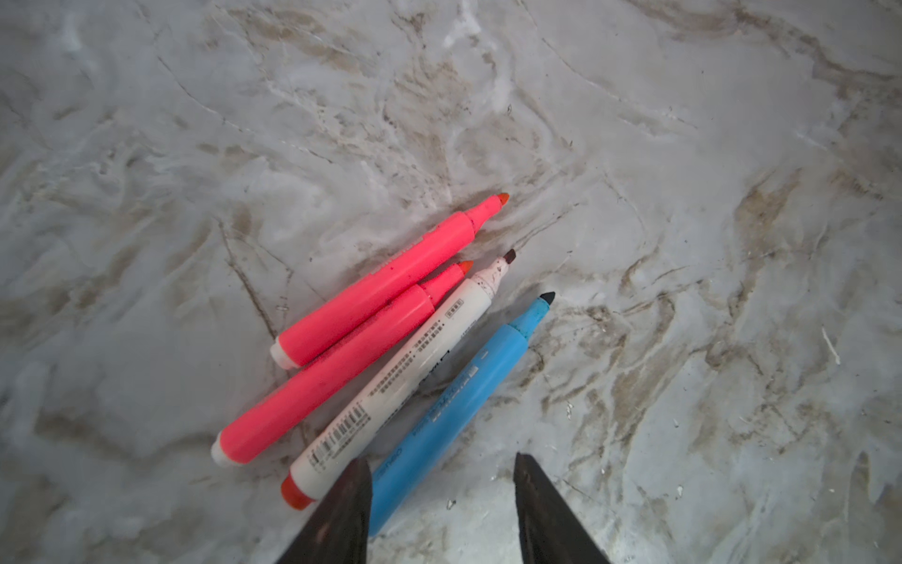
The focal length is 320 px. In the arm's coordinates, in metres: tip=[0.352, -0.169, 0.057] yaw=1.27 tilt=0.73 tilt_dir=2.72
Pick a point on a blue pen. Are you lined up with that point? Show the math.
Blue pen: at (469, 385)
Going straight down, the gripper lands at: (438, 452)
Offset right in the picture ≈ 0.013 m
Offset up in the picture ≈ 0.023 m
Picture right, in the arm's axes = (cos(yaw), sin(yaw)) = (cos(1.27), sin(1.27)) = (0.296, 0.955)
Picture up, in the arm's axes = (-sin(yaw), cos(yaw)) = (-0.955, 0.296)
Move = offset right × picture right + offset up × picture up = 0.013 × (0.296, 0.955) + 0.023 × (-0.955, 0.296) = (-0.018, 0.019) m
New position = tip + move = (0.352, -0.169) + (-0.018, 0.019) = (0.334, -0.150) m
Distance to move = √((-0.018)² + 0.019²) = 0.026 m
Lined up (within 0.02 m)? 0.026 ≥ 0.02, so no
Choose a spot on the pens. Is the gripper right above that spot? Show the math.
Pens: at (341, 359)
Going straight down, the gripper lands at: (438, 452)
Offset right in the picture ≈ -0.039 m
Offset up in the picture ≈ 0.033 m
Picture right, in the arm's axes = (cos(yaw), sin(yaw)) = (cos(1.27), sin(1.27)) = (0.296, 0.955)
Picture up, in the arm's axes = (-sin(yaw), cos(yaw)) = (-0.955, 0.296)
Move = offset right × picture right + offset up × picture up = -0.039 × (0.296, 0.955) + 0.033 × (-0.955, 0.296) = (-0.043, -0.027) m
New position = tip + move = (0.352, -0.169) + (-0.043, -0.027) = (0.309, -0.196) m
Distance to move = √((-0.043)² + (-0.027)²) = 0.051 m
Lined up (within 0.02 m)? 0.051 ≥ 0.02, so no
